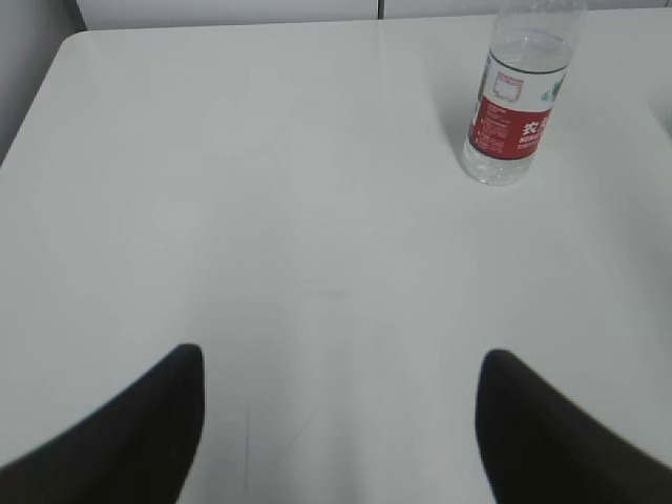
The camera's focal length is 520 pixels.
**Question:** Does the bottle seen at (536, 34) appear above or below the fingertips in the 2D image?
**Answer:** above

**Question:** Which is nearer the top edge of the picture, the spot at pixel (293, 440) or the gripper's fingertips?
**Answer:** the gripper's fingertips

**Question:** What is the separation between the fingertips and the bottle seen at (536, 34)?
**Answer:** 338 millimeters

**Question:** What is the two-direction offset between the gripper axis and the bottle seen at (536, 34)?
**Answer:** 139 millimeters to the right, 73 millimeters up

